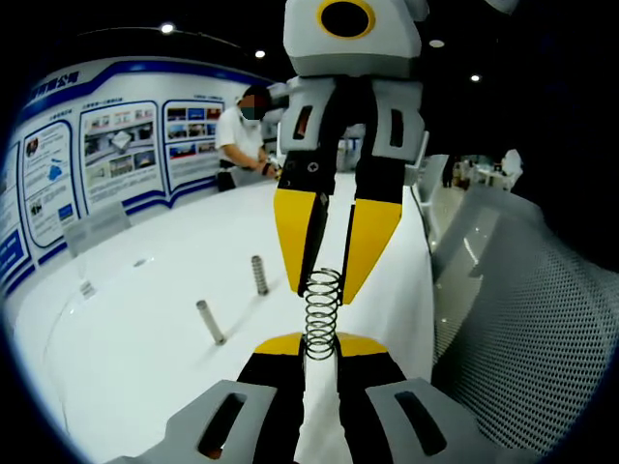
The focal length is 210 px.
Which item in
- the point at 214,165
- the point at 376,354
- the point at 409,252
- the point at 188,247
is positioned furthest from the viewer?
the point at 214,165

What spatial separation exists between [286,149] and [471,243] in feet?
0.949

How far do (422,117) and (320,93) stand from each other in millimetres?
59

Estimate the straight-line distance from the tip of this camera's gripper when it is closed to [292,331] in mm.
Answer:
115

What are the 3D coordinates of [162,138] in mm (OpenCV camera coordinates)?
(-1649, -1068, 1553)

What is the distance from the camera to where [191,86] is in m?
1.623

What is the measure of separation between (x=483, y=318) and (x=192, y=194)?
2.624 meters

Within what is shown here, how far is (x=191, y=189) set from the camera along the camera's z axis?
207.0 centimetres

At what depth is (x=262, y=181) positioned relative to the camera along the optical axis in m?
1.541

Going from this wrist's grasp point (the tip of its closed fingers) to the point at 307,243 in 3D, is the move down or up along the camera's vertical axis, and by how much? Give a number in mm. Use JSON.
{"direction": "up", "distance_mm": 56}

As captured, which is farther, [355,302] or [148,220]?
[148,220]

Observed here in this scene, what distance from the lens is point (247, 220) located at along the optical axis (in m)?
0.611

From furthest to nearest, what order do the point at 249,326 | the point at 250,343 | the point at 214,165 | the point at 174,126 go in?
the point at 214,165
the point at 174,126
the point at 249,326
the point at 250,343

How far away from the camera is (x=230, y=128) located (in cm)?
118.0

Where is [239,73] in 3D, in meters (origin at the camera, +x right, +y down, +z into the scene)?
(-1.141, -2.467, 2.190)

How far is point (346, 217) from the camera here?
0.577 metres

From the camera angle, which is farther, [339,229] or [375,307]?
[339,229]

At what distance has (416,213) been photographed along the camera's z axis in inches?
23.50

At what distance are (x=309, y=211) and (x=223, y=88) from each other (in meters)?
3.116

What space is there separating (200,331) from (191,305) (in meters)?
0.060

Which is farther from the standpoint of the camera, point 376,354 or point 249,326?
point 249,326

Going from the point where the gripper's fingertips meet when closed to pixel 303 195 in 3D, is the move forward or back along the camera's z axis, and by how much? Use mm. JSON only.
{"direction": "back", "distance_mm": 27}

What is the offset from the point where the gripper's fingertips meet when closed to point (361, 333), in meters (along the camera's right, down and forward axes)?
(0.047, 0.047, 0.091)

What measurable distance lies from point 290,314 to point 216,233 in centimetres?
39.0

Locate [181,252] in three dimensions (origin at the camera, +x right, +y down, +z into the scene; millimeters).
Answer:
(-323, 36, 418)

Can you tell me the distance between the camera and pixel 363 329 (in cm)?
21.2

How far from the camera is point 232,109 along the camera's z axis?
1181 millimetres
